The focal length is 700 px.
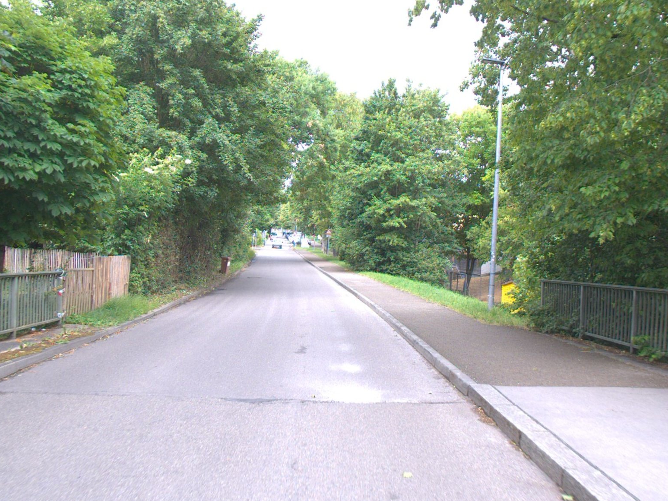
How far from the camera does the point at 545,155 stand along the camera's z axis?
32.6 feet

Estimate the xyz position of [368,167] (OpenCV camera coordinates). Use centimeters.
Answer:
(220, -505, 4432)

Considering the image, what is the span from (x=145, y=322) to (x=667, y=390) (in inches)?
438

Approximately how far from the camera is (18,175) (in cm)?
1089

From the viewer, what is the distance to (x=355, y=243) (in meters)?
46.7

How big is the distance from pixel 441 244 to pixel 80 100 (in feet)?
126

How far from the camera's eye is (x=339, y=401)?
24.8 feet

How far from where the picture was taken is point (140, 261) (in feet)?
60.8

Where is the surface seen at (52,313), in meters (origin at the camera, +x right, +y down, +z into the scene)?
(-5.11, 1.09, 12.66)

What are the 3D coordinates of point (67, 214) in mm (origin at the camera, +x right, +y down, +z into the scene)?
(-4622, -600, 12090)

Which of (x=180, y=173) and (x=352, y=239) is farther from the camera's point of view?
(x=352, y=239)

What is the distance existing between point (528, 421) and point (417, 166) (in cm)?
3696

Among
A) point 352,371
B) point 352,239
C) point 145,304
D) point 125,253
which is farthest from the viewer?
point 352,239

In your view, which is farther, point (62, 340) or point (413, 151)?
point (413, 151)

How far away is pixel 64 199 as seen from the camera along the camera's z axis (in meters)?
12.7

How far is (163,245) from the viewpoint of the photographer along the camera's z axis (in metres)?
21.3

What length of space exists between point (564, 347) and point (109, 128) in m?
8.98

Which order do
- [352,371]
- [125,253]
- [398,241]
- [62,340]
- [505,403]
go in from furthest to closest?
[398,241] → [125,253] → [62,340] → [352,371] → [505,403]

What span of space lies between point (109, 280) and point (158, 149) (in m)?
5.94

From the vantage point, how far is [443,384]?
8574mm

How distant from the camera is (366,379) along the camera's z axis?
8.80m

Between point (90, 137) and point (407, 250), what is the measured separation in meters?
34.5

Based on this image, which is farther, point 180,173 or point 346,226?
point 346,226
